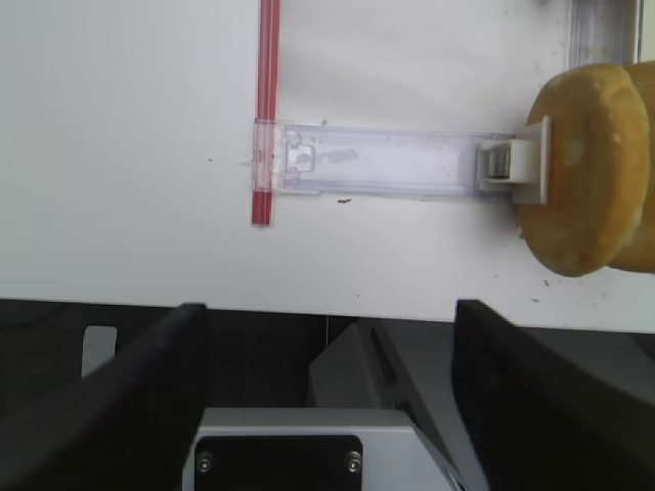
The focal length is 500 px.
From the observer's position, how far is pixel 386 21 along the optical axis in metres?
0.268

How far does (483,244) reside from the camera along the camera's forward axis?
276 millimetres

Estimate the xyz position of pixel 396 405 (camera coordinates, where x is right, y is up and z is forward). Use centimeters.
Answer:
(8.7, -23.6, 64.5)

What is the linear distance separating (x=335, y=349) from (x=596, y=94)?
748 millimetres

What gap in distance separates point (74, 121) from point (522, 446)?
0.861 feet

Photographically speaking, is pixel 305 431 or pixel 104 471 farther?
pixel 305 431

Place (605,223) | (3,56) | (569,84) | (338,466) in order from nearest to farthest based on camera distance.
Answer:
1. (605,223)
2. (569,84)
3. (338,466)
4. (3,56)

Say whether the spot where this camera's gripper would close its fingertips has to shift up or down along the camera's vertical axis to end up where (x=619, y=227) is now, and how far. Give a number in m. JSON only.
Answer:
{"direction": "up", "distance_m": 0.026}

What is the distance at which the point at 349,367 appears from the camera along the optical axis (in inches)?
31.43

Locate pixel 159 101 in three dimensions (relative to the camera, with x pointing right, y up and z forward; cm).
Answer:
(-9.0, 6.3, 26.7)

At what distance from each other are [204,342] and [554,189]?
0.172 meters

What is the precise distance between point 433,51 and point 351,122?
5.8 centimetres

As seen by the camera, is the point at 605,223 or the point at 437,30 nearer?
the point at 605,223

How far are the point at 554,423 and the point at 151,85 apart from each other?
0.252 metres

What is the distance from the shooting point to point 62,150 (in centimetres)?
26.6

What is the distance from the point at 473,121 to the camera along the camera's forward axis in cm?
27.2

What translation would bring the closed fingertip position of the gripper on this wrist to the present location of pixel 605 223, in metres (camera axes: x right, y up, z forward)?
(0.100, 0.027, 0.064)

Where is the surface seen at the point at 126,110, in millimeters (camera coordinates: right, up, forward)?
(-107, 58, 266)

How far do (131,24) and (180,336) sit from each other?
0.724ft

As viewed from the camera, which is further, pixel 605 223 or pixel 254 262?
pixel 254 262

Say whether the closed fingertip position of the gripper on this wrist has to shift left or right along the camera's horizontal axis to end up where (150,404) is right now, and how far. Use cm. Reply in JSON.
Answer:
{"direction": "left", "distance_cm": 3.1}

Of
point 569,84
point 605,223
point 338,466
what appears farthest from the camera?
point 338,466

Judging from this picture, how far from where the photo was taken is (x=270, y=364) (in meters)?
1.008

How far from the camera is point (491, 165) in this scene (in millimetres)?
254

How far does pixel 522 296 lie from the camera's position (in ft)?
0.915

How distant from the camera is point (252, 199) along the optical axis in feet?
0.891

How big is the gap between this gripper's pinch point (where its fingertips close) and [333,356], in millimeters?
775
